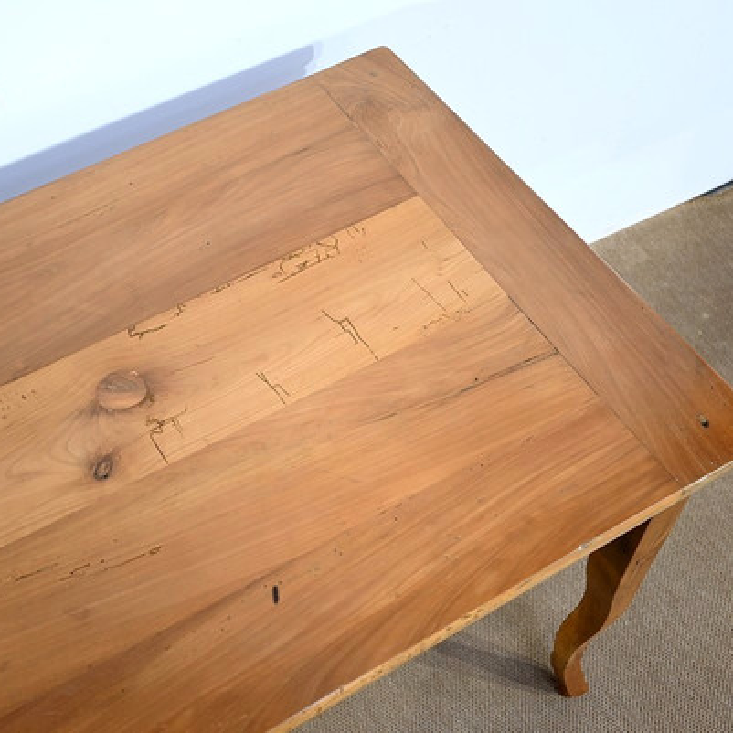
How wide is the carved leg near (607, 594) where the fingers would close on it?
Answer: About 0.08 m.
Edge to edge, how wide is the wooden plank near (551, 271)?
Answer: About 0.13 m.
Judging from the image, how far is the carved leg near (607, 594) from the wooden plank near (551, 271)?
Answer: About 0.55 m.
